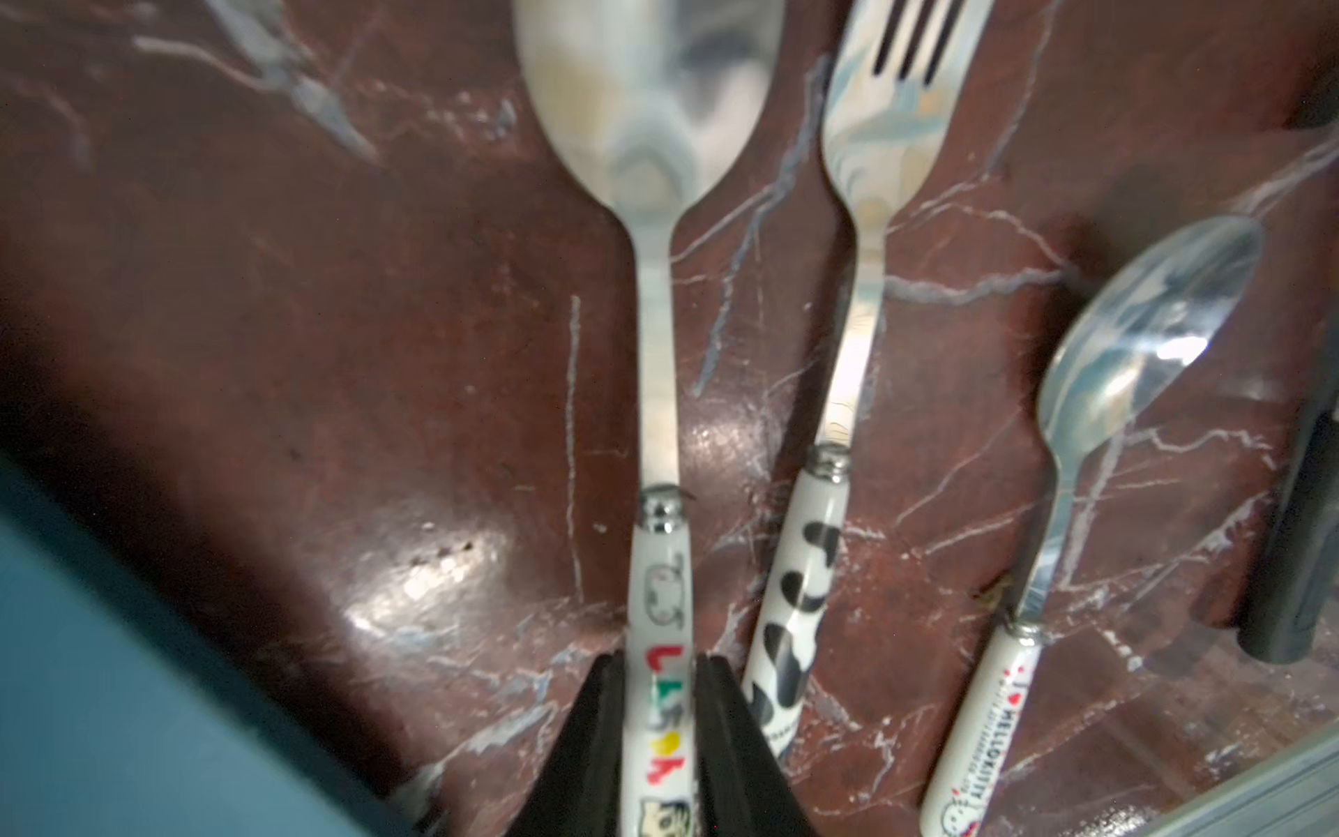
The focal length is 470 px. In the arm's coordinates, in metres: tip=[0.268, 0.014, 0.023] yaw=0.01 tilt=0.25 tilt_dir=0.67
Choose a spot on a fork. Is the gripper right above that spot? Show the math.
Fork: pixel (909, 42)
Going straight down, the gripper lands at: (662, 680)
Gap right in the picture ≈ 0.041 m
Gap up in the picture ≈ 0.107 m
Picture right, in the arm's axes = (cos(yaw), sin(yaw)) = (cos(0.01), sin(0.01)) = (1.000, 0.010)
Picture up, in the arm's axes = (-sin(yaw), cos(yaw)) = (-0.010, 1.000)
Move = gap right × picture right + gap up × picture up = 0.041 × (1.000, 0.010) + 0.107 × (-0.010, 1.000) = (0.040, 0.107) m
Goal = tip + move = (0.268, 0.014) + (0.040, 0.107) = (0.308, 0.121) m
Distance to move = √(0.040² + 0.107²) = 0.114 m
Lined up (within 0.02 m)? 0.114 ≥ 0.02, so no
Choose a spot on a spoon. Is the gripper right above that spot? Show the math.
Spoon: pixel (1160, 309)
Going straight down, the gripper lands at: (662, 680)
Gap right in the picture ≈ 0.092 m
Gap up in the picture ≈ 0.068 m
Picture right, in the arm's axes = (cos(yaw), sin(yaw)) = (cos(0.01), sin(0.01)) = (1.000, 0.010)
Picture up, in the arm's axes = (-sin(yaw), cos(yaw)) = (-0.010, 1.000)
Move = gap right × picture right + gap up × picture up = 0.092 × (1.000, 0.010) + 0.068 × (-0.010, 1.000) = (0.091, 0.069) m
Goal = tip + move = (0.268, 0.014) + (0.091, 0.069) = (0.359, 0.083) m
Distance to move = √(0.091² + 0.069²) = 0.114 m
Lined up (within 0.02 m)? 0.114 ≥ 0.02, so no
